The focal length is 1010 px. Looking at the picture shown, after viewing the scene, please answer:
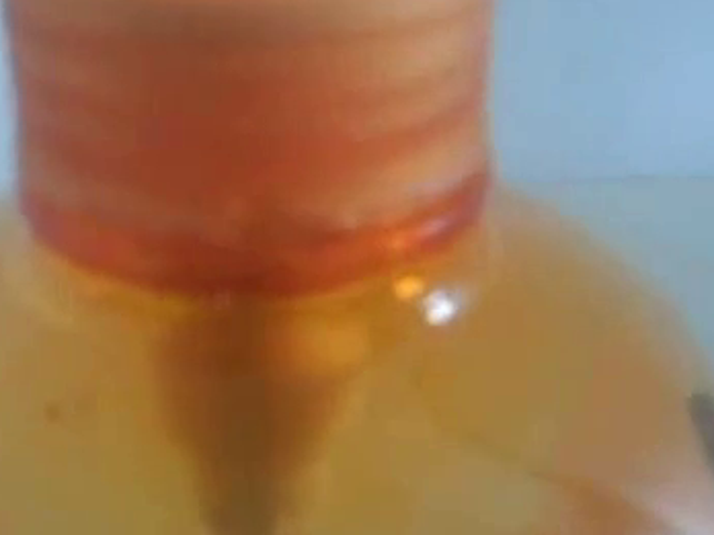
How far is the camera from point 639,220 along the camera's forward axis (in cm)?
54.5

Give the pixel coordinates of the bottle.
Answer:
(271, 468)

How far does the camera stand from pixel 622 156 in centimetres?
55.6

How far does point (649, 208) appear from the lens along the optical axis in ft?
1.82

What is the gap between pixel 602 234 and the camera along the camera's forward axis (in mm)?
529

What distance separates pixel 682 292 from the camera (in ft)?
1.59

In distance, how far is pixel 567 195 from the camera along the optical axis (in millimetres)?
563

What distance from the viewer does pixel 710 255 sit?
516mm

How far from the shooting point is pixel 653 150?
0.55 m
